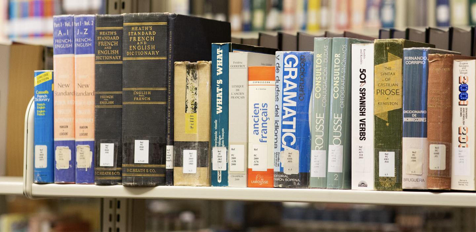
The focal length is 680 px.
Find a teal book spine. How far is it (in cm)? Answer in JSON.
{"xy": [320, 110], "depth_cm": 95.5}
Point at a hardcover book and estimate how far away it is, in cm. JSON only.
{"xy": [156, 86], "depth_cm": 99.9}
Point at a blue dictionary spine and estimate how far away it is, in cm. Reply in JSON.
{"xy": [64, 99], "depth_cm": 103.1}
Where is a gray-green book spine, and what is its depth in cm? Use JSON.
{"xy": [339, 113], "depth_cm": 95.2}
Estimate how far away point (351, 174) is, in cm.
95.4
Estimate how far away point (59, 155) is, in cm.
102.6
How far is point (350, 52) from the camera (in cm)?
95.8
